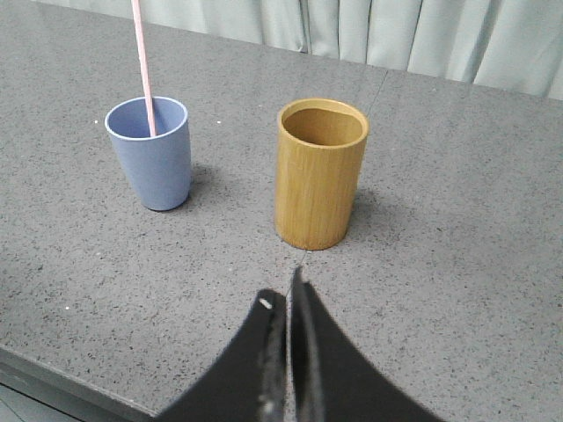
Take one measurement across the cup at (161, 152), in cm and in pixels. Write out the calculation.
Real size ≈ 7.0 cm
Edges: (117, 156), (189, 151)
Size in the image = √((189 − 117)² + (156 − 151)²) = 72 px
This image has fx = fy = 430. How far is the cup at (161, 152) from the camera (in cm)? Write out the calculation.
Depth = focal length × real size ÷ size in the image = 430 × 7.0 ÷ 72 = 41.8 cm
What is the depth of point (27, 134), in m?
0.584
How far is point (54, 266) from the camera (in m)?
0.423
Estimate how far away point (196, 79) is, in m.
0.710
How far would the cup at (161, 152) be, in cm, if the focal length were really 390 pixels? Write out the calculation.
Depth = focal length × real size ÷ size in the image = 390 × 7.0 ÷ 72 = 37.9 cm
